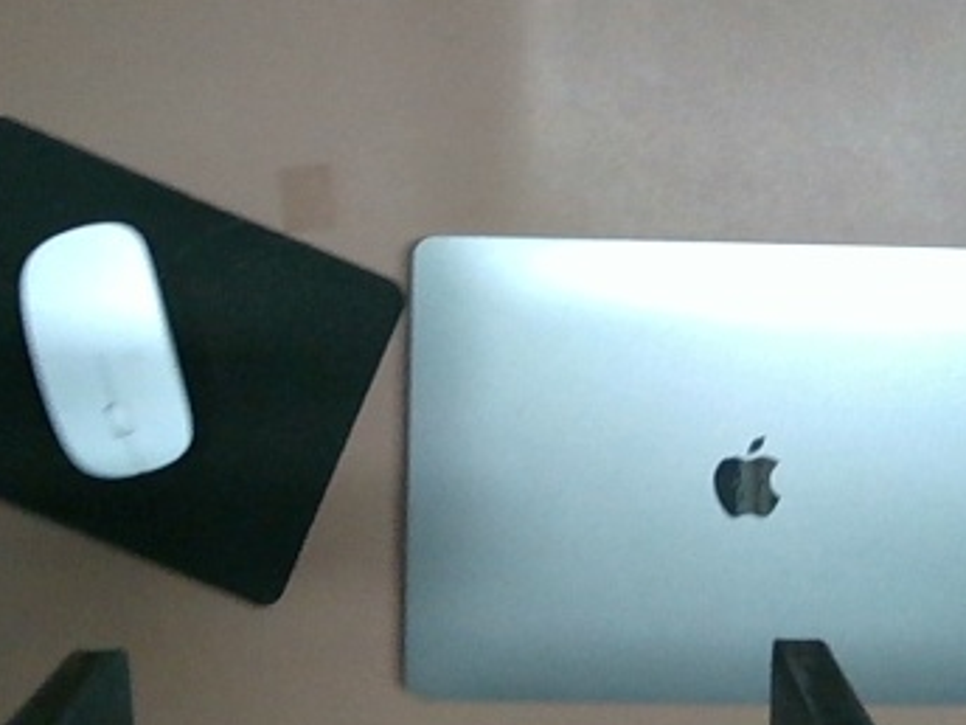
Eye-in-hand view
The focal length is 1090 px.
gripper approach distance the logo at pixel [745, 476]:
33 centimetres
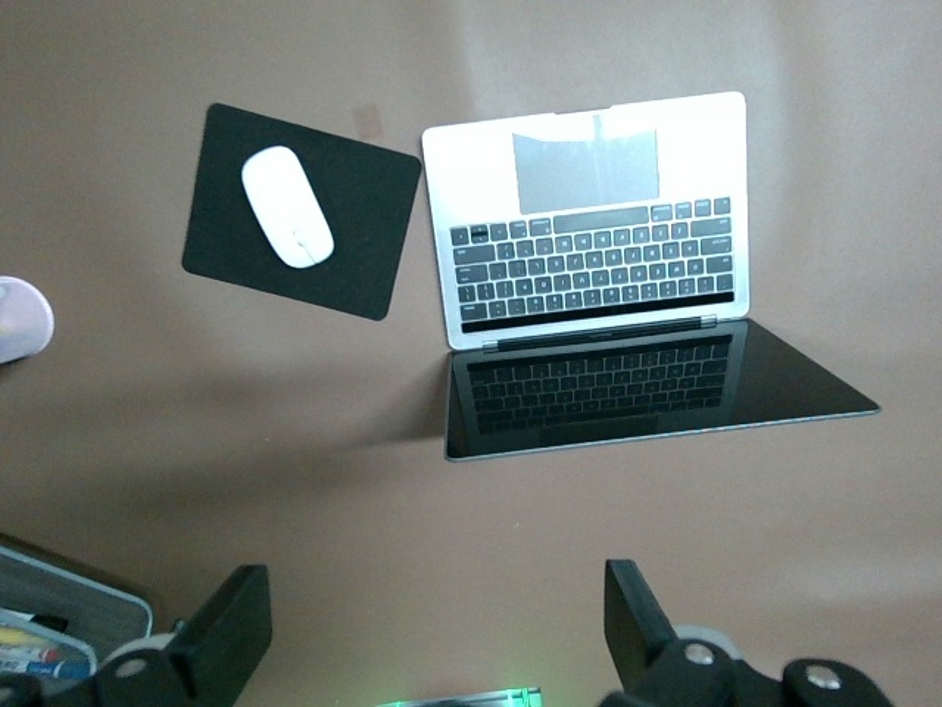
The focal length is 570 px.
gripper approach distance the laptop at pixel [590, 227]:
40 centimetres
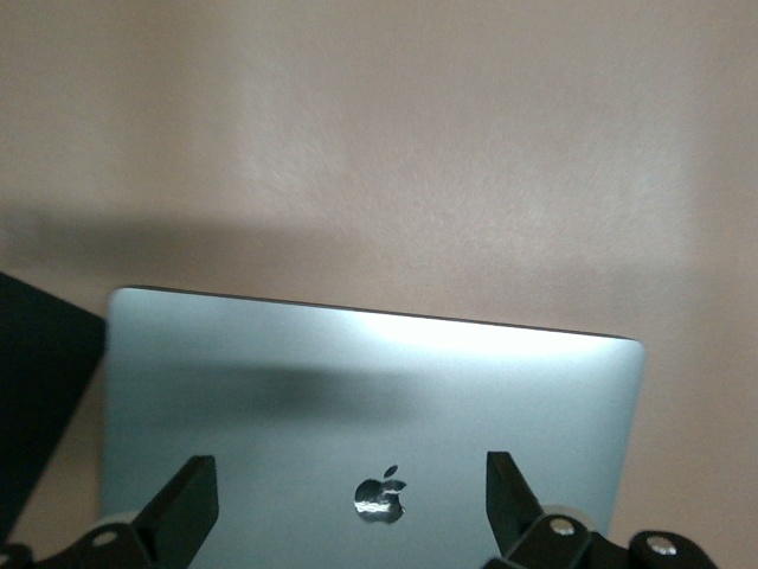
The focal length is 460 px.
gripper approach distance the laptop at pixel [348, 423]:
9 centimetres
